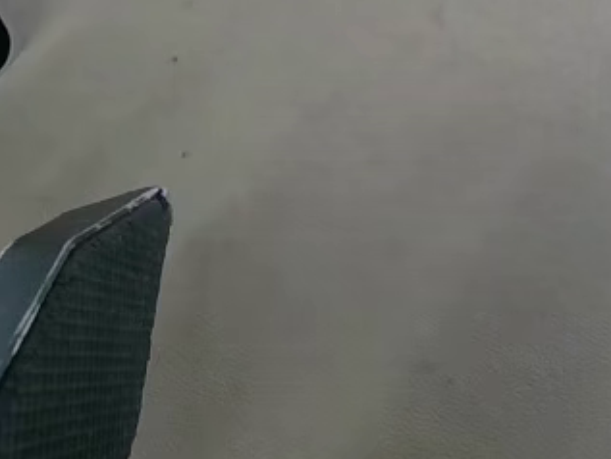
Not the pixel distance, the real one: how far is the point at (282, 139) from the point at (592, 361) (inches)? The distance is about 2.5 in.
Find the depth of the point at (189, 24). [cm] It's about 15.2 cm away.
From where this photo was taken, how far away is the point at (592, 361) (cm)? Approximately 10.6 cm.
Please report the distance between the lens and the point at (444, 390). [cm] That's 10.8 cm.
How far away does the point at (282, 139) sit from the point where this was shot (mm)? I'd estimate 134 mm.
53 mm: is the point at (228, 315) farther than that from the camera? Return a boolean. True
